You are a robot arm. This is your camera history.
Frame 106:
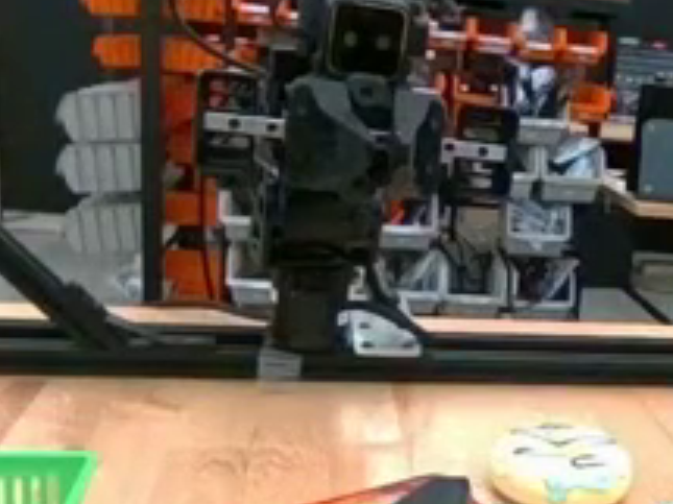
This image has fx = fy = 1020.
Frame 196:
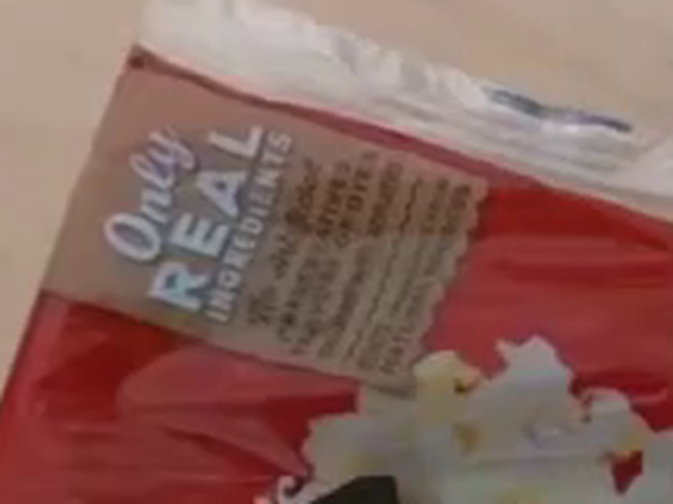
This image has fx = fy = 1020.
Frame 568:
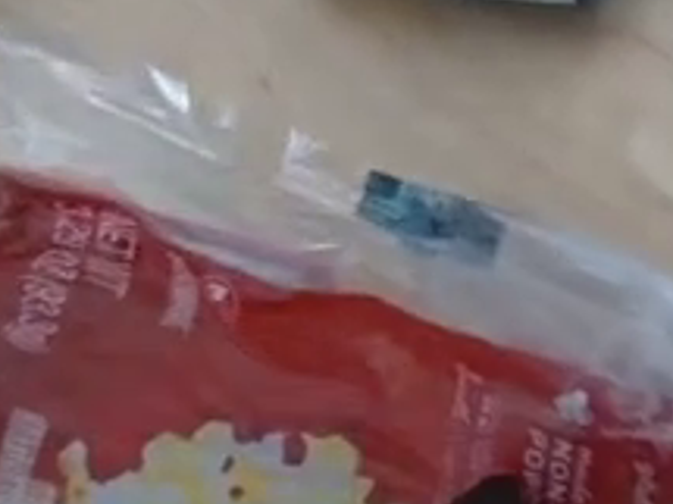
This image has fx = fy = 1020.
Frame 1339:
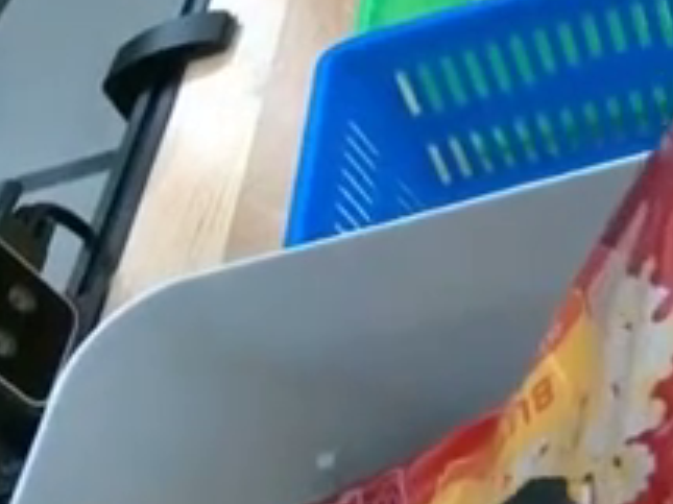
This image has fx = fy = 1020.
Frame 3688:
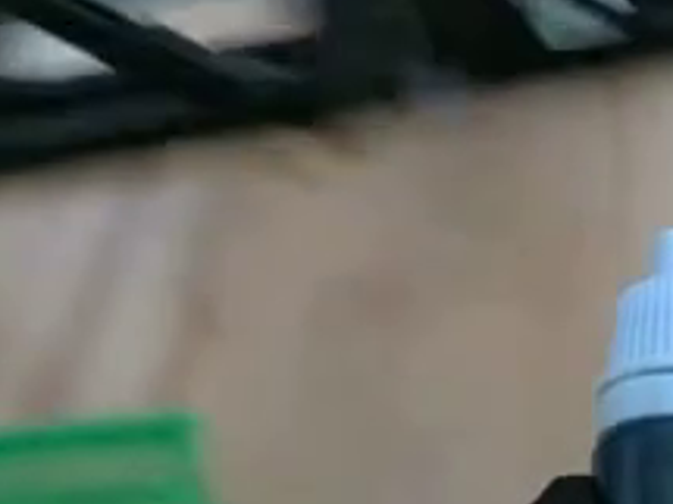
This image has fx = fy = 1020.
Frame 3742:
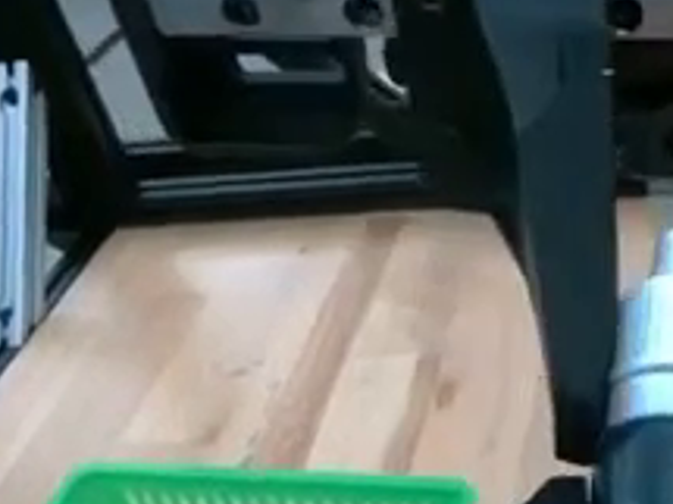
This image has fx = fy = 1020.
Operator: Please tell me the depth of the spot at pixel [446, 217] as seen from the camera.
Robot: About 0.56 meters.
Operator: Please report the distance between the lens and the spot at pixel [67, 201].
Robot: That's 0.63 meters.
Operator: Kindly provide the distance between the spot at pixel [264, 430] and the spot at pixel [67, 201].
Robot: ~0.23 meters
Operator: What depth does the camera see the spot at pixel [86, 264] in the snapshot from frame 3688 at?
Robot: 0.52 meters from the camera.
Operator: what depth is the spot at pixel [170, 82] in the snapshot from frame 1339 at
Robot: 0.47 meters from the camera.
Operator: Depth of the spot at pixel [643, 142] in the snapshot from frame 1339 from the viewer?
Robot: Approximately 0.30 meters.
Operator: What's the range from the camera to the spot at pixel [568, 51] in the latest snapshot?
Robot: Roughly 0.12 meters from the viewpoint.
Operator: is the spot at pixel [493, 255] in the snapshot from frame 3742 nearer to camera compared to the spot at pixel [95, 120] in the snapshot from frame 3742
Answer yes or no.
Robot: Yes.
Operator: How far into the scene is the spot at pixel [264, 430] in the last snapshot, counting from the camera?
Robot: Somewhere near 0.46 meters.
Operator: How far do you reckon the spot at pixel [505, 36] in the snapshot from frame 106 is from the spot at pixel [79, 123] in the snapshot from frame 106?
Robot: 1.17 meters or so.
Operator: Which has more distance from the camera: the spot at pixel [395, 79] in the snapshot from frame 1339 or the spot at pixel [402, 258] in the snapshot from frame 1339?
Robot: I'd go with the spot at pixel [395, 79] in the snapshot from frame 1339.
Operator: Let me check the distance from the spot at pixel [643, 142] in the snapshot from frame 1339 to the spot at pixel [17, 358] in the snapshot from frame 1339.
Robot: About 0.20 meters.
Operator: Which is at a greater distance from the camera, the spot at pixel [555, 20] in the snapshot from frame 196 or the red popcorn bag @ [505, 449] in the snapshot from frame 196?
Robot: The spot at pixel [555, 20] in the snapshot from frame 196.
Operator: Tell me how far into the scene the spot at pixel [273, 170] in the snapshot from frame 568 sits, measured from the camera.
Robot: Estimated at 0.12 meters.
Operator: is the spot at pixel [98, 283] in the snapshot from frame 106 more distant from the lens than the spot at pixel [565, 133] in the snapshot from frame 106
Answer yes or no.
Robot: Yes.
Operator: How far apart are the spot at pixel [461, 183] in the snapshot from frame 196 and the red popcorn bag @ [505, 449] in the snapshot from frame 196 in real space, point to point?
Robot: That's roughly 0.03 meters.
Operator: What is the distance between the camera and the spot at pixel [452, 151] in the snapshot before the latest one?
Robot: About 0.50 meters.
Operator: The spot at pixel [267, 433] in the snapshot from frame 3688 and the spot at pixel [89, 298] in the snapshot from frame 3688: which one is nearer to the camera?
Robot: Going with the spot at pixel [267, 433] in the snapshot from frame 3688.
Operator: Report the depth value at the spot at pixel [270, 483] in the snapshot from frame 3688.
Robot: It's roughly 0.37 meters from the lens.
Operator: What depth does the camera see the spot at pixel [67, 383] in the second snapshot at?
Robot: 0.12 meters or so.
